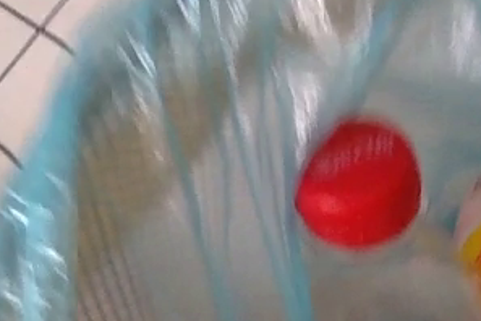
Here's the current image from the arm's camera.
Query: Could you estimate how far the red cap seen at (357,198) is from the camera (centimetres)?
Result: Roughly 14.5cm.
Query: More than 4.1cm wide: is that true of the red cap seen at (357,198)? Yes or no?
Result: No.
